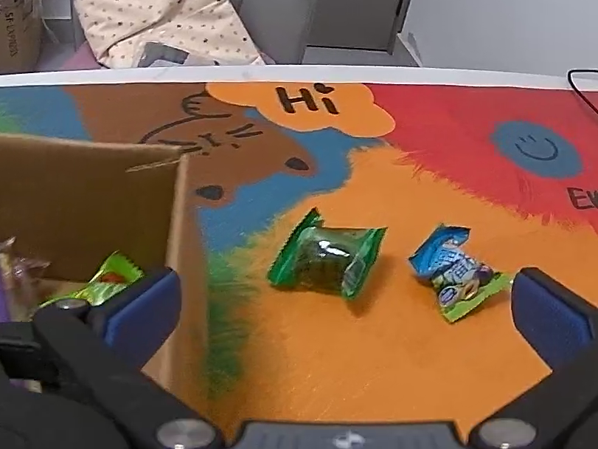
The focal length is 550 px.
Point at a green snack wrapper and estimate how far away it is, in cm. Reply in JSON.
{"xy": [105, 277], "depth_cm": 26.2}
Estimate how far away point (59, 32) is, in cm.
170.4
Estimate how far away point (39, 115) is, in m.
0.40
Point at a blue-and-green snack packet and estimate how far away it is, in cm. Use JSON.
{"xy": [456, 277], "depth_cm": 32.5}
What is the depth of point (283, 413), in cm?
25.3
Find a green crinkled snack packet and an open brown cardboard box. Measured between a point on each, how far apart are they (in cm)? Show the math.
Green crinkled snack packet: at (326, 253), depth ~ 30.9 cm
Open brown cardboard box: at (57, 195), depth ~ 24.1 cm
Difference across the image ~ 13.4 cm
Depth difference = 30.9 - 24.1 = 6.8 cm
Total distance = sqrt(difference across the image**2 + depth difference**2) = sqrt(13.4**2 + 6.8**2) = 15.0 cm
